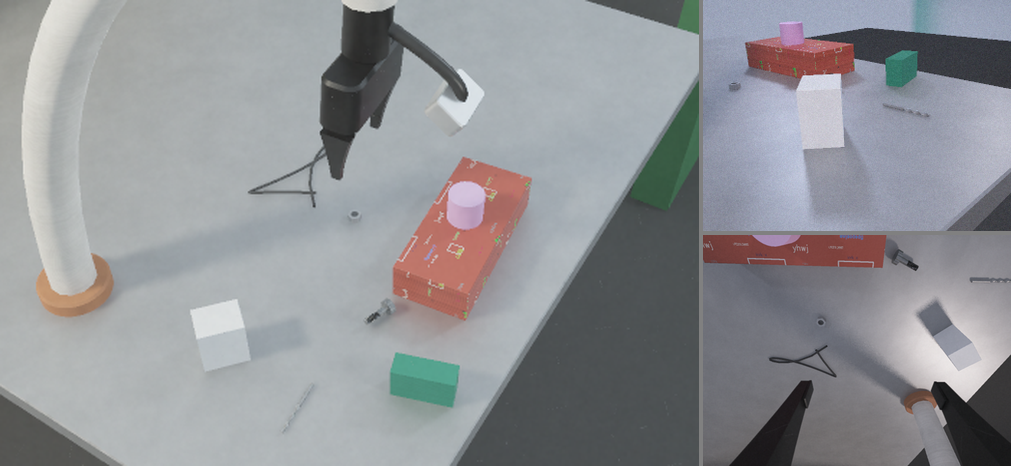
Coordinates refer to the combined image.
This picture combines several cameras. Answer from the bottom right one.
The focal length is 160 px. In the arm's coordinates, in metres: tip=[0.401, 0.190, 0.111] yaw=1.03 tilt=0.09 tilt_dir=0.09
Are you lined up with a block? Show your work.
Block: pixel (957, 347)
Going straight down, the gripper lands at: (859, 298)
Offset right in the picture ≈ 0.166 m
Offset up in the picture ≈ -0.067 m
Picture right, in the arm's axes = (cos(yaw), sin(yaw)) = (cos(1.03), sin(1.03)) = (0.515, 0.857)
Picture up, in the arm's axes = (-sin(yaw), cos(yaw)) = (-0.857, 0.515)
Move = offset right · picture right + offset up · picture up = 0.166 · (0.515, 0.857) + (-0.067) · (-0.857, 0.515) = (0.143, 0.108) m
Target = tip + move = (0.401, 0.190) + (0.143, 0.108) = (0.544, 0.298) m
Length of the move = √(0.143² + 0.108²) = 0.179 m
Lined up (within 0.02 m)? 0.179 ≥ 0.02, so no
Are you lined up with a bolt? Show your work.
Bolt: pixel (903, 260)
Going straight down, the gripper lands at: (859, 298)
Offset right in the picture ≈ 0.061 m
Offset up in the picture ≈ 0.059 m
Picture right, in the arm's axes = (cos(yaw), sin(yaw)) = (cos(1.03), sin(1.03)) = (0.515, 0.857)
Picture up, in the arm's axes = (-sin(yaw), cos(yaw)) = (-0.857, 0.515)
Move = offset right · picture right + offset up · picture up = 0.061 · (0.515, 0.857) + 0.059 · (-0.857, 0.515) = (-0.019, 0.083) m
Target = tip + move = (0.401, 0.190) + (-0.019, 0.083) = (0.382, 0.273) m
Length of the move = √((-0.019)² + 0.083²) = 0.085 m
Lined up (within 0.02 m)? 0.085 ≥ 0.02, so no
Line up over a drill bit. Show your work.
Drill bit: pixel (989, 281)
Going straight down, the gripper lands at: (859, 298)
Offset right in the picture ≈ 0.210 m
Offset up in the picture ≈ 0.028 m
Picture right, in the arm's axes = (cos(yaw), sin(yaw)) = (cos(1.03), sin(1.03)) = (0.515, 0.857)
Picture up, in the arm's axes = (-sin(yaw), cos(yaw)) = (-0.857, 0.515)
Move = offset right · picture right + offset up · picture up = 0.210 · (0.515, 0.857) + 0.028 · (-0.857, 0.515) = (0.084, 0.194) m
Target = tip + move = (0.401, 0.190) + (0.084, 0.194) = (0.485, 0.384) m
Length of the move = √(0.084² + 0.194²) = 0.211 m
Lined up before the move (within 0.02 m)? 0.211 ≥ 0.02, so no
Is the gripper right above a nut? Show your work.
Nut: pixel (820, 323)
Going straight down, the gripper lands at: (859, 298)
Offset right in the picture ≈ -0.073 m
Offset up in the picture ≈ -0.045 m
Picture right, in the arm's axes = (cos(yaw), sin(yaw)) = (cos(1.03), sin(1.03)) = (0.515, 0.857)
Picture up, in the arm's axes = (-sin(yaw), cos(yaw)) = (-0.857, 0.515)
Move = offset right · picture right + offset up · picture up = -0.073 · (0.515, 0.857) + (-0.045) · (-0.857, 0.515) = (0.001, -0.086) m
Target = tip + move = (0.401, 0.190) + (0.001, -0.086) = (0.402, 0.104) m
Length of the move = √(0.001² + (-0.086)²) = 0.086 m
Lined up (within 0.02 m)? 0.086 ≥ 0.02, so no
